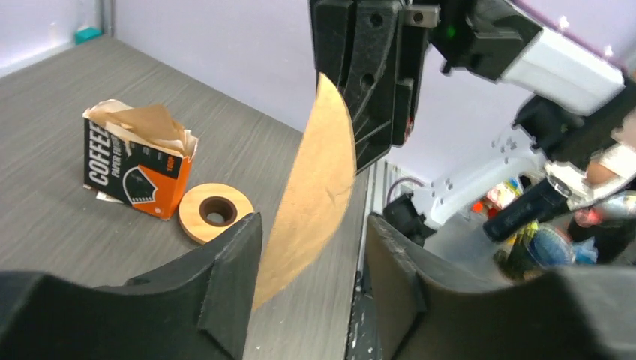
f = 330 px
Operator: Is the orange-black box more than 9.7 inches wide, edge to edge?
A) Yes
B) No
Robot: B) No
